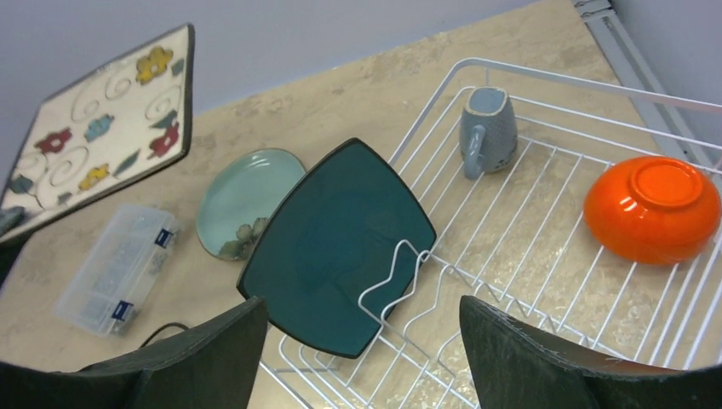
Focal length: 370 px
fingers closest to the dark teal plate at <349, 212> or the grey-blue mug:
dark teal plate
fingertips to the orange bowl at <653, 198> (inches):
12.2
